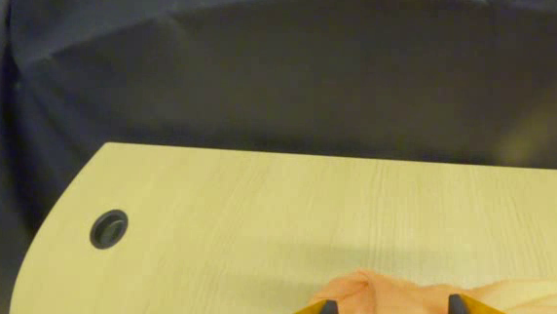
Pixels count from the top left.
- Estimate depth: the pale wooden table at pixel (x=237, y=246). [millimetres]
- about 274mm
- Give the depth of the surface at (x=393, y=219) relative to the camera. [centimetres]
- about 26.0cm
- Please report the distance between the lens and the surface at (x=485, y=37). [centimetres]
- about 22.2cm
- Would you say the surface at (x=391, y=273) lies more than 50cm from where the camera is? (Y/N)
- N
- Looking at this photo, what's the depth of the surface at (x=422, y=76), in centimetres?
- about 26.8cm
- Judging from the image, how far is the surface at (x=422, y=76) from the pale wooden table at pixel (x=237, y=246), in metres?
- about 0.251m
